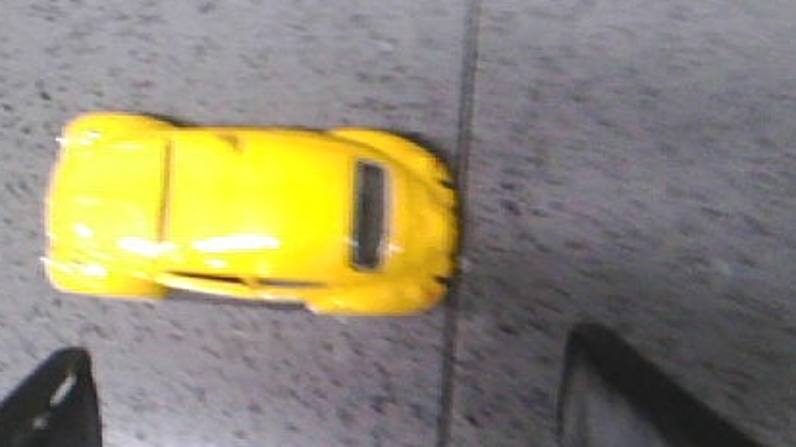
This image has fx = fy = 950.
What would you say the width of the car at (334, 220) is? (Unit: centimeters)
4.1 cm
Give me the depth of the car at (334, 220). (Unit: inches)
8.7 in
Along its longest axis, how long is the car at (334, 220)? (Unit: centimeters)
10.5 cm
